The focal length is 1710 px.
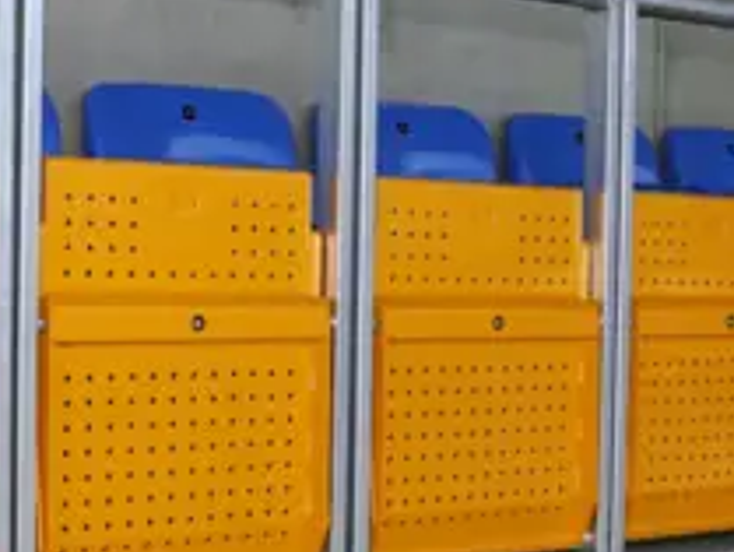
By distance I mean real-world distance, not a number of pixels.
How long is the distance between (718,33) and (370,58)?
2.72m

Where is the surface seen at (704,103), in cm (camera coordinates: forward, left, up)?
(500, -97, 49)

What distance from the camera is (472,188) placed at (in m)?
2.71

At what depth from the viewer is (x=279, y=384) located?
2.45m

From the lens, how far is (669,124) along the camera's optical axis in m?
4.91

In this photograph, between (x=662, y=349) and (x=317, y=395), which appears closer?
(x=317, y=395)

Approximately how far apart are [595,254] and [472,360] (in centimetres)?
32

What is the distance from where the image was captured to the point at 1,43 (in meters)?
2.18

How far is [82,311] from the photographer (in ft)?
7.33

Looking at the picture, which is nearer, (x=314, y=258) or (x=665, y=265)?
(x=314, y=258)

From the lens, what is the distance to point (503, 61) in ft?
14.9

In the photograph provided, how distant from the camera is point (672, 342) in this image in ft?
9.72

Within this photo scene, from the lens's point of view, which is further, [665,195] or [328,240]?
[665,195]

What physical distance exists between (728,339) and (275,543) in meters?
1.01

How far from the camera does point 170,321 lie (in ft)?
7.60

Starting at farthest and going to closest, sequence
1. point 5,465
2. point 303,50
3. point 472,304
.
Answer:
point 303,50
point 472,304
point 5,465

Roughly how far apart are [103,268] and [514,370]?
745 millimetres

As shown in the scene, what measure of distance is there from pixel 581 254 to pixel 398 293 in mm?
385

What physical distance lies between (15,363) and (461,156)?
2057 millimetres

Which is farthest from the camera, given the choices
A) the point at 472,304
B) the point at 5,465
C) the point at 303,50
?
the point at 303,50

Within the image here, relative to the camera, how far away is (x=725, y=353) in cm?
305

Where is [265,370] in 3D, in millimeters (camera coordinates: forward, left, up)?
(2436, 145, -135)

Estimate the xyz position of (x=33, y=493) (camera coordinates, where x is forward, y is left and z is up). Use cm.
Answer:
(217, 43, -28)
